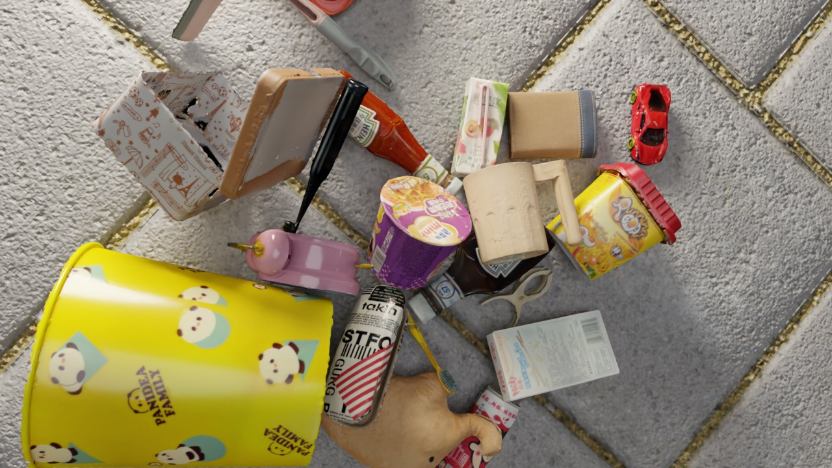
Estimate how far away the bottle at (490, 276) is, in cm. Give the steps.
Endpoints: (418, 319), (549, 232)
Actual size ≈ 19.8 cm
Size in pixels = √((549 - 418)² + (319 - 232)²) = 157 px
Focal length ≈ 600 px
Distance = focal length · actual size / size in pixels = 600 · 19.8 / 157 = 75.7 cm
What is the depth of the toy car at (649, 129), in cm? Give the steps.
Endpoints: (651, 84), (646, 165)
Actual size ≈ 10.7 cm
Size in pixels = √((651 - 646)² + (165 - 84)²) = 81 px
Distance = focal length · actual size / size in pixels = 600 · 10.7 / 81 = 79.3 cm
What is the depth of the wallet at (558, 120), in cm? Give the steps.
Endpoints: (509, 124), (597, 124)
Actual size ≈ 11.4 cm
Size in pixels = 597 - 509 = 88 px
Distance = focal length · actual size / size in pixels = 600 · 11.4 / 88 = 77.7 cm
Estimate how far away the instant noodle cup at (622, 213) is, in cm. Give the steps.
Endpoints: (567, 254), (657, 189)
Actual size ≈ 13.9 cm
Size in pixels = √((657 - 567)² + (254 - 189)²) = 111 px
Distance = focal length · actual size / size in pixels = 600 · 13.9 / 111 = 75.1 cm
